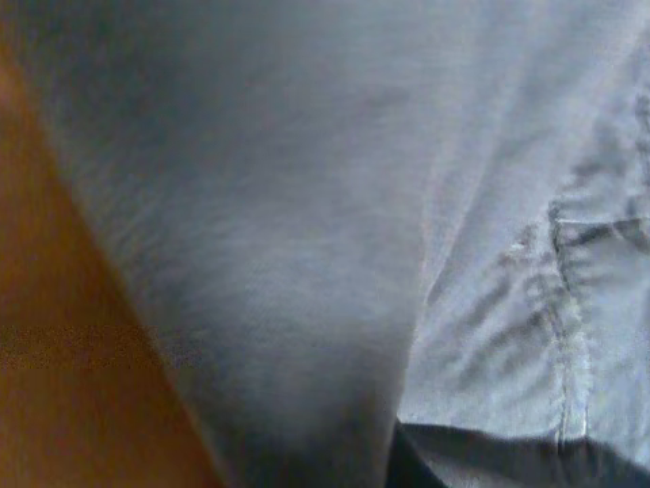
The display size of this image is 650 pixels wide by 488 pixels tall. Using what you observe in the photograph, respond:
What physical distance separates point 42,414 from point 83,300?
2.5cm

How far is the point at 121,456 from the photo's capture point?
9.9cm

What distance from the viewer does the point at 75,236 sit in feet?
0.32

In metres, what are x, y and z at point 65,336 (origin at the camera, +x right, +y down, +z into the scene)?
(-0.056, 0.020, 0.096)

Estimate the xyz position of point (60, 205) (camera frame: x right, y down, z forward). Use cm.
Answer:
(-5.7, -0.8, 9.6)

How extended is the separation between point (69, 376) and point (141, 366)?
14mm

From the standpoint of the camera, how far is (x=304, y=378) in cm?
8.6

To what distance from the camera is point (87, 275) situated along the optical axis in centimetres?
9.9

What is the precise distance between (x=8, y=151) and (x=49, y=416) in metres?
0.06

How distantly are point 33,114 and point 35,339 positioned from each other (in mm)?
47

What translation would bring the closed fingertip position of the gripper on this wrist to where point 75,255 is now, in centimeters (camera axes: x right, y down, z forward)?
(-5.6, -3.1, 0.3)

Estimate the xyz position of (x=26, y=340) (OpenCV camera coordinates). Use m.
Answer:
(-0.063, 0.020, 0.093)

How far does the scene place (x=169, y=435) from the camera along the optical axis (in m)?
0.10

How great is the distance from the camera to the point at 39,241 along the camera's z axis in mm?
95

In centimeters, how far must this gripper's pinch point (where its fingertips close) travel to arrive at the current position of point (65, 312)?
6.1

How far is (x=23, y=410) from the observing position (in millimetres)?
92

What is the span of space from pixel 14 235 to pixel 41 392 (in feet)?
0.11

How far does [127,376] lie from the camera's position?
0.10 meters

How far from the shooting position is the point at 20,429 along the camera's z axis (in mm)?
91
